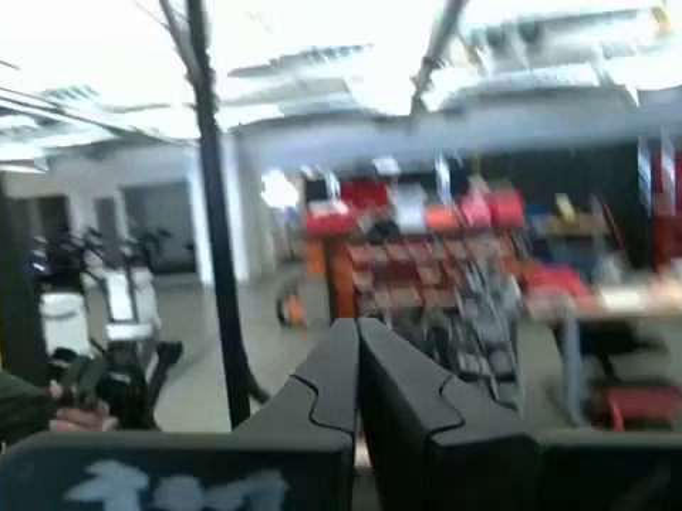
**Question:** From the camera's point of view, how much farther is pixel (597, 374) than pixel (22, 322) in cm?
**Answer:** roughly 52 cm

**Question:** From the camera's point of view, how much farther is pixel (313, 253) than pixel (419, 474) in cm?
**Answer:** roughly 283 cm

**Question:** From the camera's point of view, how much farther is pixel (132, 301) than pixel (520, 386) in cm?
**Answer:** roughly 198 cm

**Question:** Depth to pixel (590, 196), please. I need it in cm.
**Answer:** roughly 462 cm

**Question:** Kindly provide the distance between pixel (313, 253) and pixel (132, 301). I need it in cm.
**Answer:** roughly 248 cm

**Question:** Tell me the distance between pixel (520, 386) and pixel (590, 196). I need it in cm.
**Answer:** roughly 293 cm

**Question:** What is the direct line distance between pixel (597, 374) and pixel (22, 322) in cm?
**Answer:** roughly 318 cm

